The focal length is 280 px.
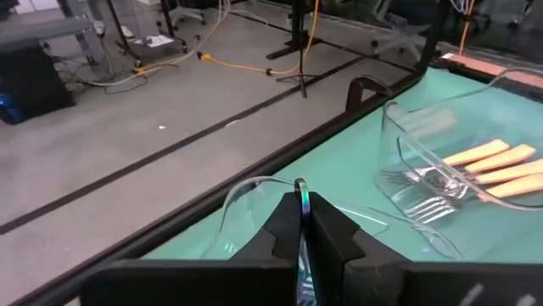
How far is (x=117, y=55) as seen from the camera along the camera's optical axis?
2738 mm

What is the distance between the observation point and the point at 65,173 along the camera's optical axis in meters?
1.55

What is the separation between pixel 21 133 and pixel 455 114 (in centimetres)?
248.6

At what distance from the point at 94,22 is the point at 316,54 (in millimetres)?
2088

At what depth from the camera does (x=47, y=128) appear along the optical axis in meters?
1.91

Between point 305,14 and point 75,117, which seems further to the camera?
point 305,14

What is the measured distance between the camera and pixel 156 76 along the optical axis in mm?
2533

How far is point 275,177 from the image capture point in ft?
1.22

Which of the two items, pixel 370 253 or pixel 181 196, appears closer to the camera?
pixel 370 253

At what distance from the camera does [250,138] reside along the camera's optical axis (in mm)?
1775

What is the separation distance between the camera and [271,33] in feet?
10.97

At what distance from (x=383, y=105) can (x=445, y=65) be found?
0.700ft

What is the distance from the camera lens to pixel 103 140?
70.53 inches

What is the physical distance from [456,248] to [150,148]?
1.74m

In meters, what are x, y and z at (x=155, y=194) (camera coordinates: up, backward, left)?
(-0.199, -1.427, 0.618)

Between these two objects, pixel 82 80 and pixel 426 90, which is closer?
pixel 426 90

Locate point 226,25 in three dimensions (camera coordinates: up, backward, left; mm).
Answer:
(1759, -3681, 635)

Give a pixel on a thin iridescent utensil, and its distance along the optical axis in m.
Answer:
(305, 200), 0.094 m
